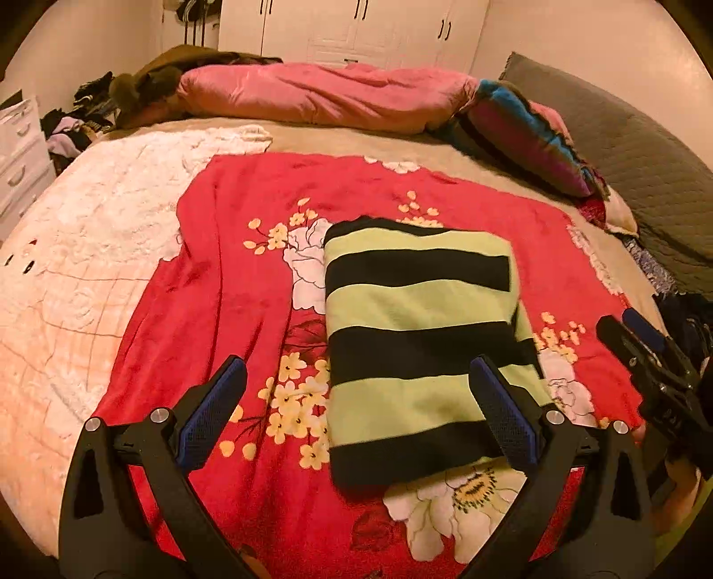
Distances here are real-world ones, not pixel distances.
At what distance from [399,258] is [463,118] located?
693 mm

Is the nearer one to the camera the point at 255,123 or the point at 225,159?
the point at 225,159

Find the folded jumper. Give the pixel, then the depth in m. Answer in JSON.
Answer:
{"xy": [415, 330], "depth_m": 0.206}

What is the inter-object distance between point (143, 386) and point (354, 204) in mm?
347

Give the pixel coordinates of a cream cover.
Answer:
(89, 250)

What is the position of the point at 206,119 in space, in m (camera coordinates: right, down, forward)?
(-0.457, -0.501, 0.633)

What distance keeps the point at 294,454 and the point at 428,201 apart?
410mm

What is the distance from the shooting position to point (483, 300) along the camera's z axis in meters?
0.216

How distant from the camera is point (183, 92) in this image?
1.931 feet

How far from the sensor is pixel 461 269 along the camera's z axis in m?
0.233

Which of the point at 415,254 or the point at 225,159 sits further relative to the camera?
the point at 225,159

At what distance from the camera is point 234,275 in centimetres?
27.6

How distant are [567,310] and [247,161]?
57.0 centimetres

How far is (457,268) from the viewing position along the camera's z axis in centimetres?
23.2

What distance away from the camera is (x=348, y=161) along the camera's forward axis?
471 millimetres

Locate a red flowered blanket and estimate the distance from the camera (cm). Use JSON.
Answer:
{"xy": [232, 276], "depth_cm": 27.4}

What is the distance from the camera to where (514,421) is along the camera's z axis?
65 mm

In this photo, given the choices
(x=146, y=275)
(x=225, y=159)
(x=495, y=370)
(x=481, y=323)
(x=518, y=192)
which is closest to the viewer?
(x=495, y=370)

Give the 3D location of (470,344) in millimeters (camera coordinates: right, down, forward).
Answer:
(89, 47, 197)

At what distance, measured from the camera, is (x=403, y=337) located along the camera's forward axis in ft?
0.668

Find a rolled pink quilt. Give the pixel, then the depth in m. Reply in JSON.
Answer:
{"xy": [321, 96], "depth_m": 0.612}
